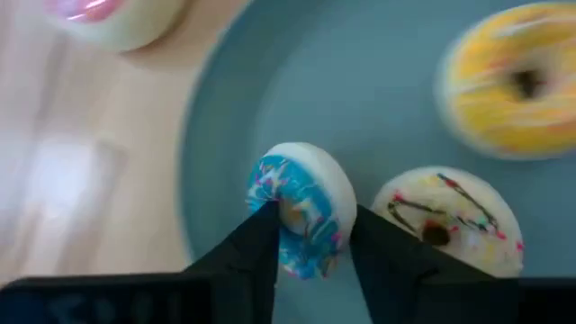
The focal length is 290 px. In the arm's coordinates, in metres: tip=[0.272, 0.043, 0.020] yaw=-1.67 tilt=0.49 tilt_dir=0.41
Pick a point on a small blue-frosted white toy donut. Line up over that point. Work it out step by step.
Small blue-frosted white toy donut: pixel (301, 211)
Spot straight below the gripper: (317, 215)
Gap right in the picture ≈ 0.000 m
Gap up in the picture ≈ 0.003 m
Picture right, in the arm's axes = (cos(yaw), sin(yaw)) = (cos(-1.67), sin(-1.67)) = (-0.099, -0.995)
Picture up, in the arm's axes = (-sin(yaw), cos(yaw)) = (0.995, -0.099)
Move = gap right × picture right + gap up × picture up = 0.000 × (-0.099, -0.995) + 0.003 × (0.995, -0.099) = (0.003, 0.000) m
Target = tip + move = (0.272, 0.043) + (0.003, 0.000) = (0.275, 0.043) m
Distance to move = √(0.003² + 0.000²) = 0.003 m
Lined up before moving (within 0.02 m)? 0.003 < 0.02, so yes
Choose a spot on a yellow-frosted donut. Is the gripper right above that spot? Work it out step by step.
Yellow-frosted donut: pixel (513, 85)
Spot straight below the gripper: (317, 215)
Gap right in the picture ≈ 0.065 m
Gap up in the picture ≈ 0.043 m
Picture right, in the arm's axes = (cos(yaw), sin(yaw)) = (cos(-1.67), sin(-1.67)) = (-0.099, -0.995)
Picture up, in the arm's axes = (-sin(yaw), cos(yaw)) = (0.995, -0.099)
Move = gap right × picture right + gap up × picture up = 0.065 × (-0.099, -0.995) + 0.043 × (0.995, -0.099) = (0.036, -0.069) m
Target = tip + move = (0.272, 0.043) + (0.036, -0.069) = (0.308, -0.026) m
Distance to move = √(0.036² + (-0.069)²) = 0.078 m
Lined up (within 0.02 m)? 0.078 ≥ 0.02, so no
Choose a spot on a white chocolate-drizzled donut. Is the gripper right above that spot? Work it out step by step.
White chocolate-drizzled donut: pixel (450, 220)
Spot straight below the gripper: (317, 215)
Gap right in the picture ≈ 0.044 m
Gap up in the picture ≈ -0.001 m
Picture right, in the arm's axes = (cos(yaw), sin(yaw)) = (cos(-1.67), sin(-1.67)) = (-0.099, -0.995)
Picture up, in the arm's axes = (-sin(yaw), cos(yaw)) = (0.995, -0.099)
Move = gap right × picture right + gap up × picture up = 0.044 × (-0.099, -0.995) + (-0.001) × (0.995, -0.099) = (-0.005, -0.044) m
Target = tip + move = (0.272, 0.043) + (-0.005, -0.044) = (0.267, -0.001) m
Distance to move = √((-0.005)² + (-0.044)²) = 0.044 m
Lined up (within 0.02 m)? 0.044 ≥ 0.02, so no
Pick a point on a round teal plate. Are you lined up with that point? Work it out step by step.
Round teal plate: pixel (361, 107)
Spot straight below the gripper: (317, 215)
Gap right in the picture ≈ 0.017 m
Gap up in the picture ≈ 0.044 m
Picture right, in the arm's axes = (cos(yaw), sin(yaw)) = (cos(-1.67), sin(-1.67)) = (-0.099, -0.995)
Picture up, in the arm's axes = (-sin(yaw), cos(yaw)) = (0.995, -0.099)
Move = gap right × picture right + gap up × picture up = 0.017 × (-0.099, -0.995) + 0.044 × (0.995, -0.099) = (0.042, -0.021) m
Target = tip + move = (0.272, 0.043) + (0.042, -0.021) = (0.314, 0.022) m
Distance to move = √(0.042² + (-0.021)²) = 0.047 m
Lined up (within 0.02 m)? 0.047 ≥ 0.02, so no
